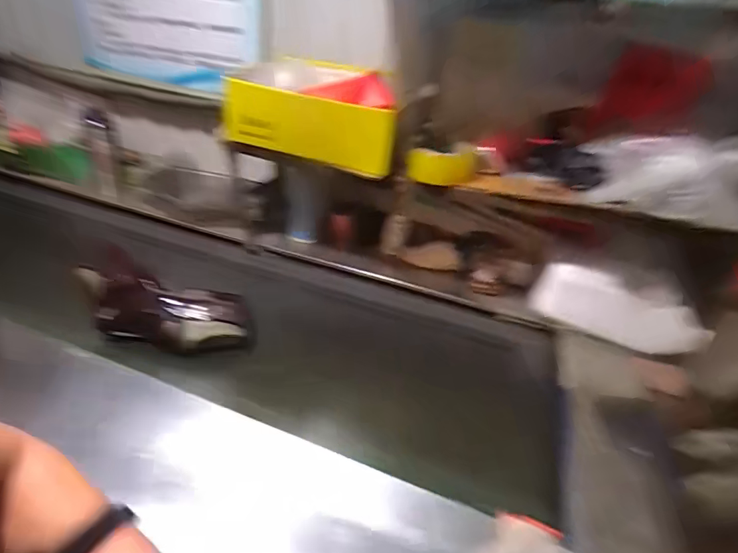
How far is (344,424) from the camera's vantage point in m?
0.75

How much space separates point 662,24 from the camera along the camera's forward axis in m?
0.76

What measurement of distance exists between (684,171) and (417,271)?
520mm

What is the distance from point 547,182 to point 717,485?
1.722 feet

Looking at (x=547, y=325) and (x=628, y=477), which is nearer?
(x=628, y=477)

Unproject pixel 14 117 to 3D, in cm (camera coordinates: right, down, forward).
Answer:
(-101.6, -45.5, 125.1)

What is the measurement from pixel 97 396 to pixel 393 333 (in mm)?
542

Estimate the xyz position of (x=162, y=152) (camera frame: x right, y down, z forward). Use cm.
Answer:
(-58.9, -35.3, 128.0)

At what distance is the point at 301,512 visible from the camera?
0.56 meters

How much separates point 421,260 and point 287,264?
0.32 metres

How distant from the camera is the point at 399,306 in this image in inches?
39.93

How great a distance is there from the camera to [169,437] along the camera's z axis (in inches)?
24.28

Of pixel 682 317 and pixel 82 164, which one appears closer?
pixel 682 317

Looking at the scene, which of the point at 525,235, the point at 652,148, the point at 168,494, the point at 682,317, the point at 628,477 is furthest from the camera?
the point at 525,235

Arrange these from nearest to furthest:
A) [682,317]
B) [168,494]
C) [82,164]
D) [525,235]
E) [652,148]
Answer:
1. [168,494]
2. [652,148]
3. [682,317]
4. [525,235]
5. [82,164]

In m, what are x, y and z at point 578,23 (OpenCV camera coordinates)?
(0.335, -0.408, 0.776)

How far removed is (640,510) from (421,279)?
57.7 centimetres

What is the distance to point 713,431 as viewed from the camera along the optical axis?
0.77 m

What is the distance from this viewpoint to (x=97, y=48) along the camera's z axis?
1192mm

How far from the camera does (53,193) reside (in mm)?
1236

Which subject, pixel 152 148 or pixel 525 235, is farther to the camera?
pixel 152 148

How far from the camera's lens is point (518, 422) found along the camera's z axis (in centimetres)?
70.4

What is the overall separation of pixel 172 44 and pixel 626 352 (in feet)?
4.03
